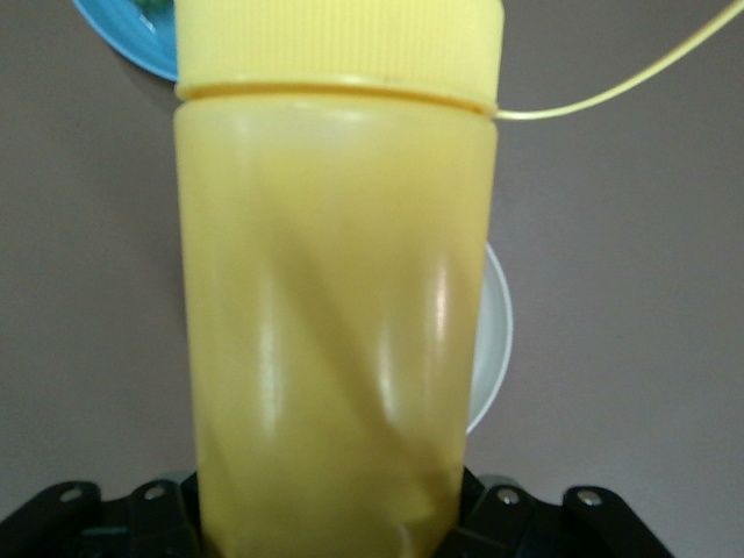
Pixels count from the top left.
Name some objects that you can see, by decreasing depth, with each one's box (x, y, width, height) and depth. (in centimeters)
white bowl: [467, 245, 47, 189]; 29.6 cm
blue plate: [73, 0, 105, 81]; 27.3 cm

